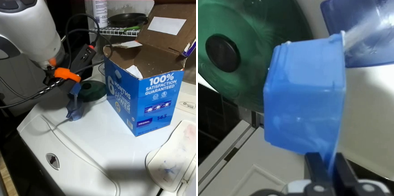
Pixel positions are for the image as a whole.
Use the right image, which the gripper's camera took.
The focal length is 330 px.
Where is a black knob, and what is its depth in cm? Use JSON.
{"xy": [223, 52], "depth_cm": 42.6}
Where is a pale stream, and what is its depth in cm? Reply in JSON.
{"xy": [359, 32], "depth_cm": 26.6}
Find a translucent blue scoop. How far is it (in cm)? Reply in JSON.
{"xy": [305, 90], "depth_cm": 15.6}
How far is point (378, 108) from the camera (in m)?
0.396
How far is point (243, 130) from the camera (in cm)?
184.5
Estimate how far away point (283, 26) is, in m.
0.373
